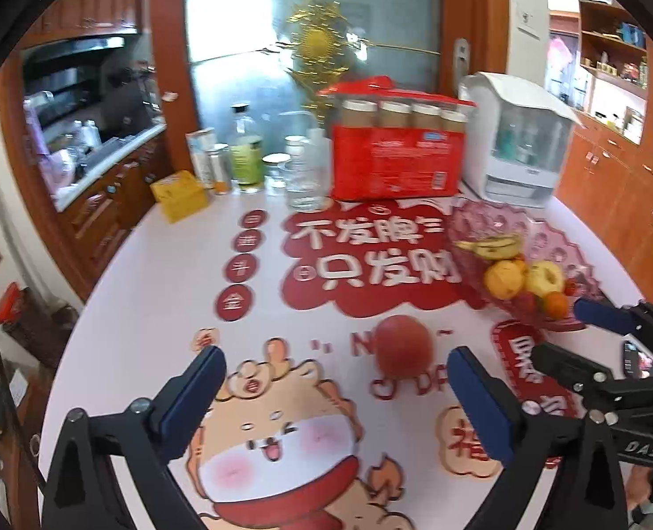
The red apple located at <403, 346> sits twenty-three centimetres from the camera.
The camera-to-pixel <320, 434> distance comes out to twenty-two centimetres.
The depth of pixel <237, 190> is sixty centimetres.
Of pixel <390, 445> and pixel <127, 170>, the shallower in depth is pixel <390, 445>.
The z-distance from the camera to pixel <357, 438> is twenty-two centimetres.
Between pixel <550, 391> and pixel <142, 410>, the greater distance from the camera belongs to pixel <550, 391>.
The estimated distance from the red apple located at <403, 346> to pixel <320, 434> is twelve centimetres.
